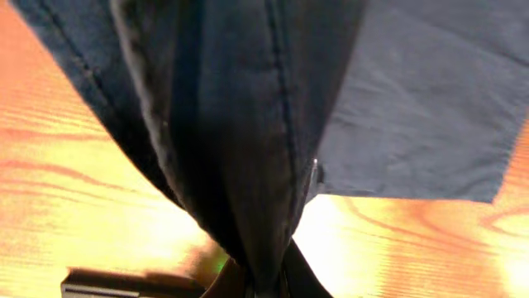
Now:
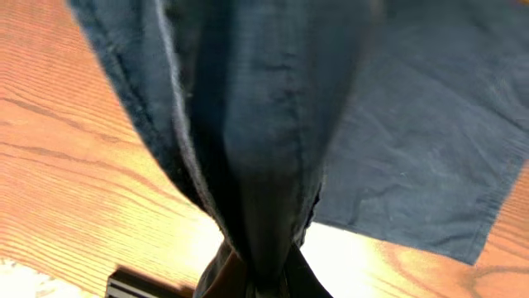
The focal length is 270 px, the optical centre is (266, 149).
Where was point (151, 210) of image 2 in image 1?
[93, 205]
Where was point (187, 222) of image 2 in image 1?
[137, 210]
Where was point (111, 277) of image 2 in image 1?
[64, 283]
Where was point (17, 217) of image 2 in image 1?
out of view
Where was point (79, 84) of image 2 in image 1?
out of view
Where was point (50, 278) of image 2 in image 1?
out of view
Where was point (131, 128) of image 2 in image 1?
[43, 117]
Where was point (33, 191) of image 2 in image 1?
out of view
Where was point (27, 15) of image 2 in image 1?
out of view
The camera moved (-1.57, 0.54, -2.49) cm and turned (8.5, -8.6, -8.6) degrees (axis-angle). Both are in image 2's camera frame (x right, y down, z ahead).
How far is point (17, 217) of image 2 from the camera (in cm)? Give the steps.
Same point in image 1: out of view, so can't triangulate
Estimated depth ≈ 42.6 cm
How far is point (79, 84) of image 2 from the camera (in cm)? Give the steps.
Same point in image 1: out of view, so can't triangulate
Estimated depth ≈ 37.6 cm
